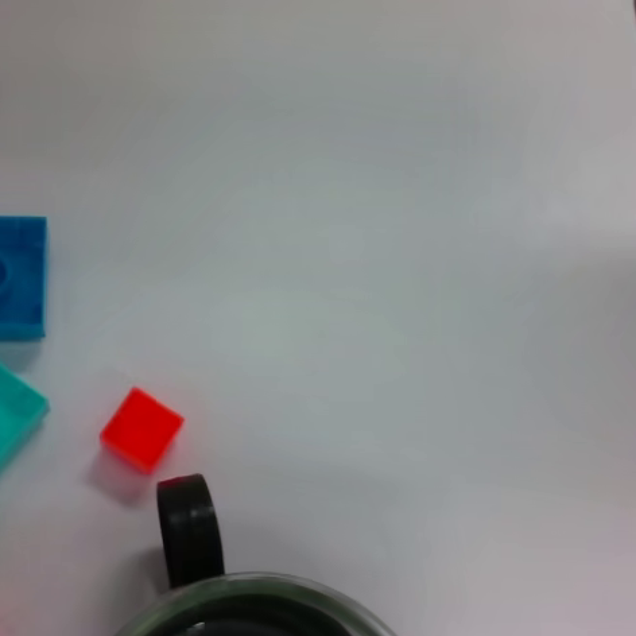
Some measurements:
> Please report the distance between the lens and the small red block @ (142, 427). (in cm)
20.6 centimetres, roughly.
> The small red block @ (142, 427): how wide in cm?
Somewhere near 1.5 centimetres.
